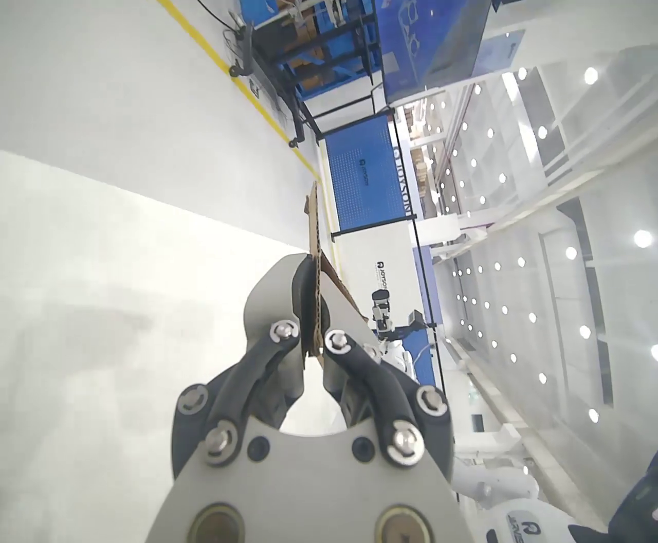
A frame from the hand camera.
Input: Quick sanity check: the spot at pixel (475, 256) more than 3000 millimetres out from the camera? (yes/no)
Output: yes
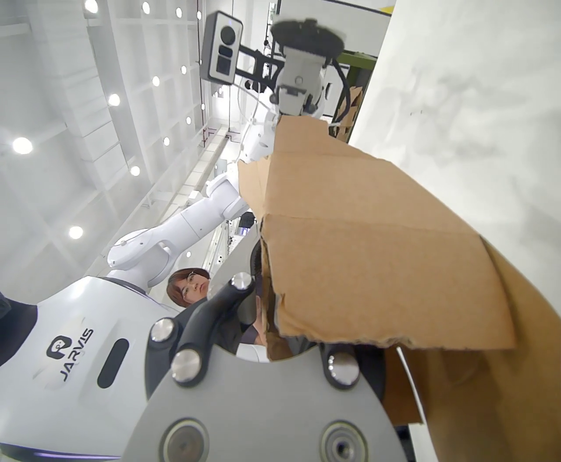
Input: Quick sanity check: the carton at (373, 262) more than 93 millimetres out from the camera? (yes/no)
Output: no
